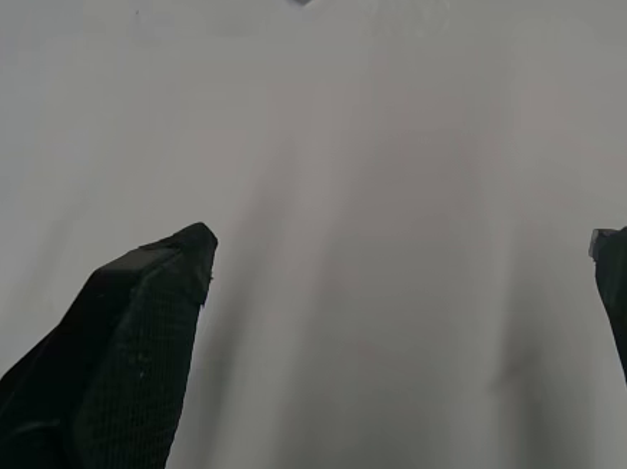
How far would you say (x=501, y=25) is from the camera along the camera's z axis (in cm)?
18.9

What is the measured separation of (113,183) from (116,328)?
127 millimetres

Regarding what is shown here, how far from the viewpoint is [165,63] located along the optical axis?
0.669 ft

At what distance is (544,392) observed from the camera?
142 mm

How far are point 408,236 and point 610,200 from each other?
0.198 ft

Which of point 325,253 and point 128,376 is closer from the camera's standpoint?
point 128,376

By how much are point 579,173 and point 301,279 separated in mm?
89

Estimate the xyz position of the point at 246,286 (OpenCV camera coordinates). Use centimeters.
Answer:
(-1.9, 1.5, 16.6)

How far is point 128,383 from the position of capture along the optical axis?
0.071 metres

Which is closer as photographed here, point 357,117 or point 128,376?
point 128,376

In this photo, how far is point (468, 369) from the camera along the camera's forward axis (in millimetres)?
147

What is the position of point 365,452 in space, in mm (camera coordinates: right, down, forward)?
(13, 54, 144)

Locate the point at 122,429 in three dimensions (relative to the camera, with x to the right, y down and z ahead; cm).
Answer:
(-2.2, 2.3, 6.9)

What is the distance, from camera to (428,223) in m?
0.165

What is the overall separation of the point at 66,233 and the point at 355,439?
0.109 m

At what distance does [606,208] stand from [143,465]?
14.0 cm

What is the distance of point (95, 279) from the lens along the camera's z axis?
3.06 inches

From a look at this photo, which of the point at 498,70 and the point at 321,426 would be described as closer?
the point at 321,426

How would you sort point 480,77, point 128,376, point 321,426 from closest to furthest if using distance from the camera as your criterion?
1. point 128,376
2. point 321,426
3. point 480,77

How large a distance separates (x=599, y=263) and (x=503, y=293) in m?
0.059

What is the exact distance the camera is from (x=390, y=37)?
0.194 m

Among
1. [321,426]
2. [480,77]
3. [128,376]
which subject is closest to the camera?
[128,376]

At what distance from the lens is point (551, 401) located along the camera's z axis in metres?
0.141
